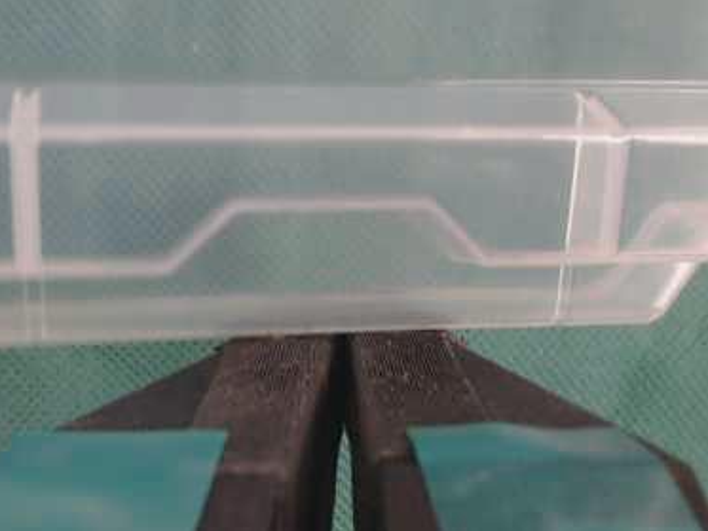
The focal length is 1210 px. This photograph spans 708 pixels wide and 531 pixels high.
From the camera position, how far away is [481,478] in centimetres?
8.3

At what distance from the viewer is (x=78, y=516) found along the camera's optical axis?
7.6cm

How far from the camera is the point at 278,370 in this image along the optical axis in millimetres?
112

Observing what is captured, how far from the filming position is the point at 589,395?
20.4cm

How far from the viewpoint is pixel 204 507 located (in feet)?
0.259

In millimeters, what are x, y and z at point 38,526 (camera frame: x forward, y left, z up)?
(75, 20, -16)

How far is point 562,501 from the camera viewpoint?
80 mm

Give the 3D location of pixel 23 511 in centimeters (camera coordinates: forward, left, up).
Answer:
(7.7, 2.1, -1.6)

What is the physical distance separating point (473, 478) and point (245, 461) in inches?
0.64

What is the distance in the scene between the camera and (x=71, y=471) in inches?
3.20

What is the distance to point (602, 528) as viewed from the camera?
0.251 ft

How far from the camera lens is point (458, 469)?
85 millimetres

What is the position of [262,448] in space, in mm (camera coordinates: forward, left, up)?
(90, 7, -14)
